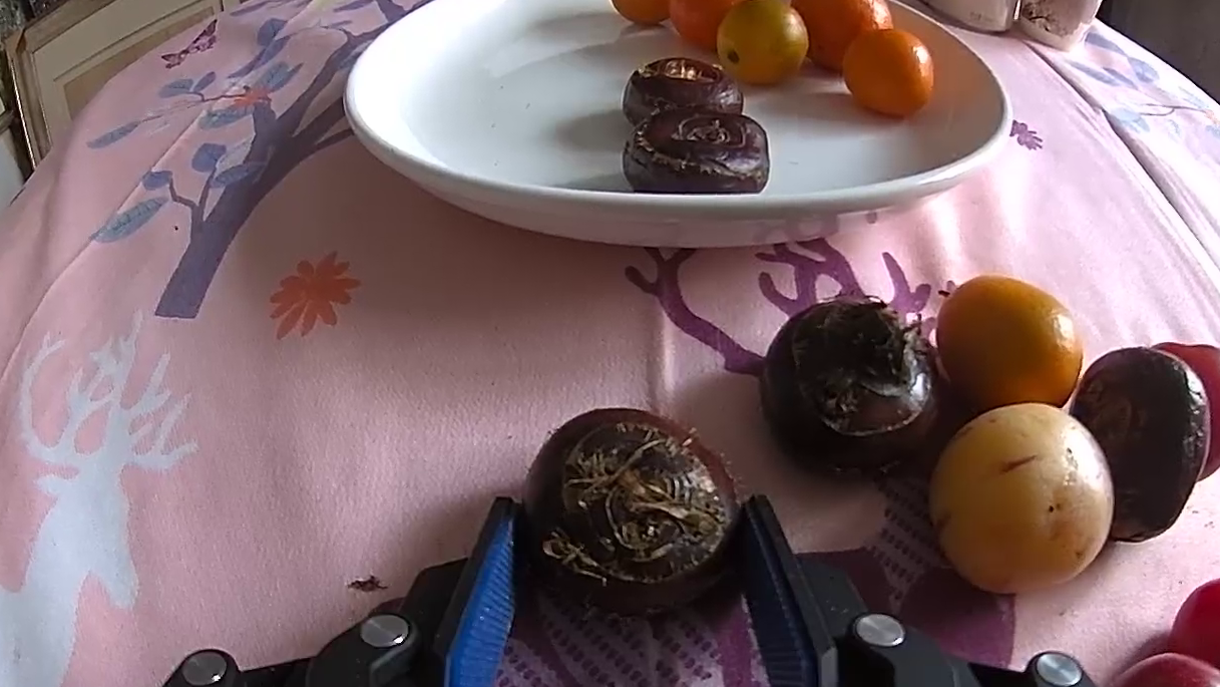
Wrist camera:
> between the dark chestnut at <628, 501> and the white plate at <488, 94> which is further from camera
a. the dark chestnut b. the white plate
b. the white plate
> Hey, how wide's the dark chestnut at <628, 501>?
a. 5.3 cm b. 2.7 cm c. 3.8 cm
c. 3.8 cm
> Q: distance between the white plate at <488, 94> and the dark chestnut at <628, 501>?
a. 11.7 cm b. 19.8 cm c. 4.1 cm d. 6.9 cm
b. 19.8 cm
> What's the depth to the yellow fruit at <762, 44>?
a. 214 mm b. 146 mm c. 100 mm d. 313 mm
a. 214 mm
